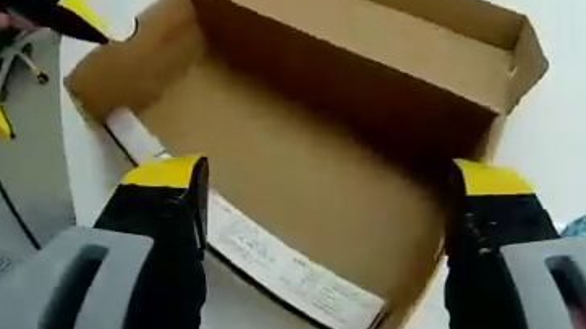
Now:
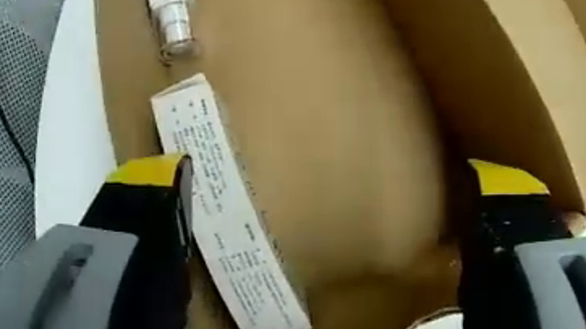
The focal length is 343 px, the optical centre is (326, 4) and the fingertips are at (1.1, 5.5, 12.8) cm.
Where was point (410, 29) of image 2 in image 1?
[330, 105]
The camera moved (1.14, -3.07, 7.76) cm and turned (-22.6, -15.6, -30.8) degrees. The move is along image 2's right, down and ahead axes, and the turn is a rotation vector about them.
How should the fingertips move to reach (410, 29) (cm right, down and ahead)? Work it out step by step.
In image 1: (330, 105)
Lens distortion: small
Without the rotation = (330, 105) rotated by (22.6, 15.6, 30.8) degrees = (404, -14)
Parallax in y = -14 − 29 = -43 px
Pixels from centre = -14 − 4 = -18 px
Depth = (focal length × move down − pixels from centre × move ahead) ÷ parallax = (343 × (-3.07) − (-18) × 7.76) ÷ (-43) = (-1053.01 − (-139.68)) ÷ (-43) = -913.33 ÷ (-43) = 21.2 cm
Right of the camera = (x − centre x) × depth ÷ focal length = (410 − 326) × 21.2 ÷ 343 = 5.2 cm
Down from the camera = (y − centre y) × depth ÷ focal length = (29 − 4) × 21.2 ÷ 343 = 1.5 cm
Offset = (right, down, depth) − fingertips = (5.2, 1.5, 21.2) − (1.1, 5.5, 12.8) = (4.1, -4.0, 8.4) cm
Between the fingers? no
